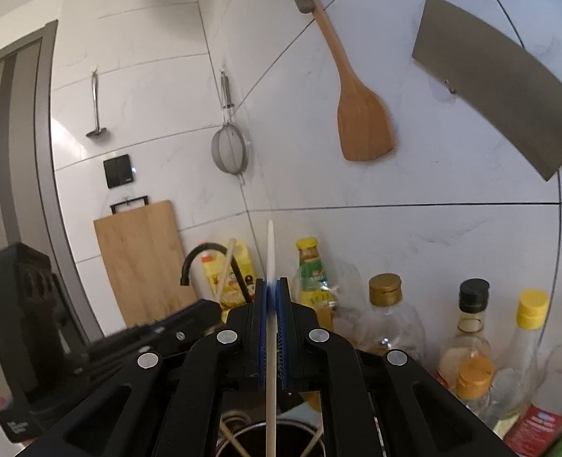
1. checking depth order, the spot at pixel (335, 271) or the dark utensil holder near (310, 431) nearer the camera?
A. the dark utensil holder near (310, 431) B. the spot at pixel (335, 271)
A. the dark utensil holder near (310, 431)
2. How much larger is the depth of the spot at pixel (224, 297) than that of the spot at pixel (277, 76)?
A. 14.2 cm B. 133.2 cm C. 63.1 cm D. 29.9 cm
D. 29.9 cm
3. Along the viewing direction, how far away is the spot at pixel (261, 344)?
A. 11.5 cm B. 8.1 cm
B. 8.1 cm
4. How far does the camera sit from the spot at pixel (220, 60)?
A. 66.2 cm B. 115.9 cm C. 37.8 cm D. 202.9 cm
A. 66.2 cm
